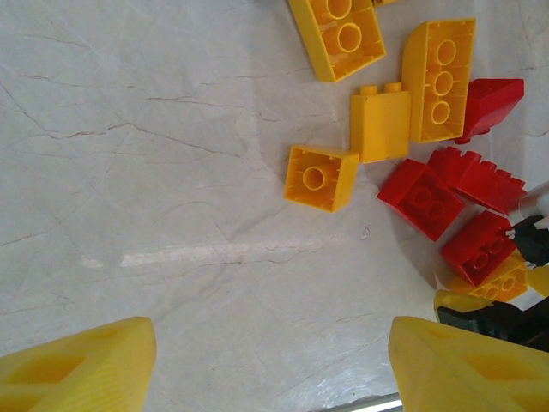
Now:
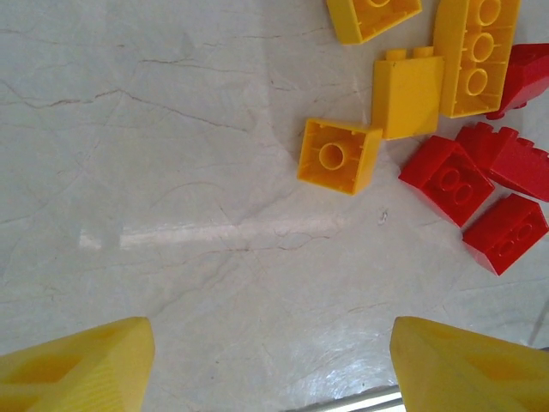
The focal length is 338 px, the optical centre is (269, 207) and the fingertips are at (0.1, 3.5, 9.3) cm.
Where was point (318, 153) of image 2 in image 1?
[302, 175]
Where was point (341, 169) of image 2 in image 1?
[322, 189]
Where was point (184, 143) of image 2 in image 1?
[184, 168]
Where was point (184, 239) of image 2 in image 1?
[182, 252]
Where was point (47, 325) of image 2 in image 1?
[58, 331]
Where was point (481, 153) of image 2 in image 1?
[449, 173]
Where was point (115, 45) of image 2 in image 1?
[125, 86]
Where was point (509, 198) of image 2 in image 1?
[482, 214]
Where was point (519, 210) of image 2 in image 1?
[491, 225]
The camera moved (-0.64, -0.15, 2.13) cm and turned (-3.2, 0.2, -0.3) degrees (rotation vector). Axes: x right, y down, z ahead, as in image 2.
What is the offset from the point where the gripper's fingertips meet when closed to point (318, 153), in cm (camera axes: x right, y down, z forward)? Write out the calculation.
In image 1: (302, 175)
Lens distortion: small
Without the rotation = (302, 175) rotated by (3.2, -0.2, 0.3) degrees = (301, 156)
Disparity in x = 301 - 318 = -17 px
Pixels from centre = 301 - 269 = 32 px
Depth = (focal length × move right - pixels from centre × move ahead) / disparity = (338 × (-0.64) - 32 × 2.13) / (-17) = (-216.32 - 68.16) / (-17) = -284.48 / (-17) = 16.7 cm
Right of the camera = (x - centre x) × depth / focal length = (318 - 269) × 16.7 / 338 = 2.4 cm
Down from the camera = (y - centre y) × depth / focal length = (153 - 207) × 16.7 / 338 = -2.7 cm
From the fingertips = (right, down, depth) - fingertips = (2.4, -2.7, 16.7) - (0.1, 3.5, 9.3) = (2.3, -6.2, 7.4) cm
Would closing now pinch that exact spot? no
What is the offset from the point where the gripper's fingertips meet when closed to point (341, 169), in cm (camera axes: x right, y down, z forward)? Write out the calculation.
In image 1: (322, 189)
Lens distortion: small
Without the rotation = (322, 189) rotated by (3.2, -0.2, 0.3) degrees = (321, 170)
Disparity in x = 321 - 341 = -20 px
Pixels from centre = 321 - 269 = 52 px
Depth = (focal length × move right - pixels from centre × move ahead) / disparity = (338 × (-0.64) - 52 × 2.13) / (-20) = (-216.32 - 110.76) / (-20) = -327.08 / (-20) = 16.4 cm
Right of the camera = (x - centre x) × depth / focal length = (341 - 269) × 16.4 / 338 = 3.5 cm
Down from the camera = (y - centre y) × depth / focal length = (169 - 207) × 16.4 / 338 = -1.8 cm
From the fingertips = (right, down, depth) - fingertips = (3.5, -1.8, 16.4) - (0.1, 3.5, 9.3) = (3.4, -5.3, 7.1) cm
Would closing now pinch that exact spot? no
